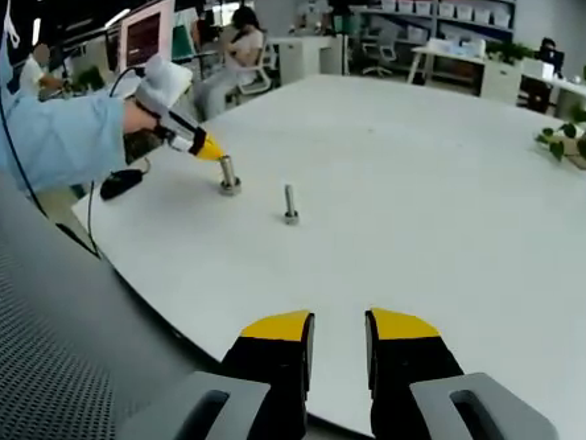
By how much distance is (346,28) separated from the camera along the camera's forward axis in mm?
3364

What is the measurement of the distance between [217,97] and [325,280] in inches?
88.56

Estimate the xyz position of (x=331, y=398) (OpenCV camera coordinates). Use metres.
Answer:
(0.029, 0.167, 0.219)

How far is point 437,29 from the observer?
3765 mm

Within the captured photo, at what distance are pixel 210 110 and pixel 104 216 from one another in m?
1.95

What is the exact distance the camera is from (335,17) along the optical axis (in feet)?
10.83

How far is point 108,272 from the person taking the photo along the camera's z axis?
0.36 metres

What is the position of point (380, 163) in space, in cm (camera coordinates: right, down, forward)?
(17.3, -11.1, 52.3)

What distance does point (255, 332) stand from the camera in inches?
3.71

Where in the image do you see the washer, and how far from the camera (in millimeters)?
(230, 185), 478 millimeters

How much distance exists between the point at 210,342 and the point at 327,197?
0.944 feet

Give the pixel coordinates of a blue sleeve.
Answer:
[66, 136]

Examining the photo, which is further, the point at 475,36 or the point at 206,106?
the point at 475,36

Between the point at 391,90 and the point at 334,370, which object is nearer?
the point at 334,370

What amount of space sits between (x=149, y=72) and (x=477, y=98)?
112.5 cm

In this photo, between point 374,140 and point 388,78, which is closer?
point 374,140

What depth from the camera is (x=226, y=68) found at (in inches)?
83.69

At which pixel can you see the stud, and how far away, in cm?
(291, 204), 39.4 cm

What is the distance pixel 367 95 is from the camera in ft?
2.90

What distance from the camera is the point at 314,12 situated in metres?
4.11
